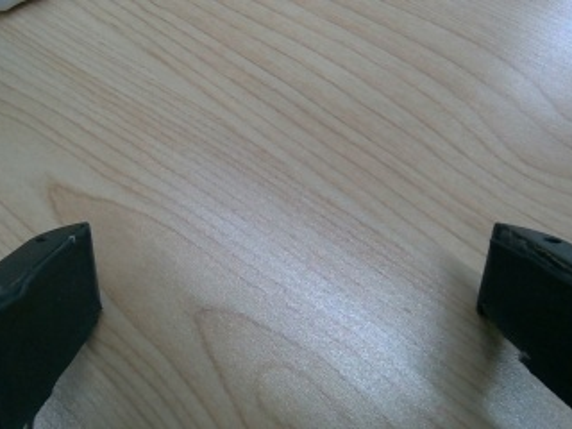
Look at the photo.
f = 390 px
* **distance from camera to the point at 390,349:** 3.7in
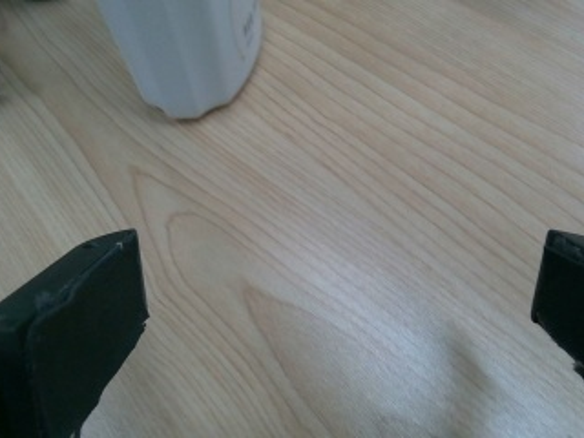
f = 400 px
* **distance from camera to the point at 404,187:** 5.9in
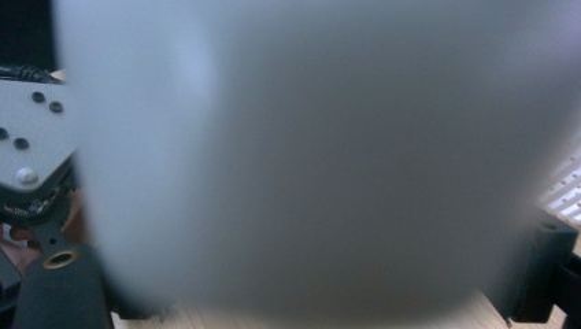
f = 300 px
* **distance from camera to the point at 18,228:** 6.0in
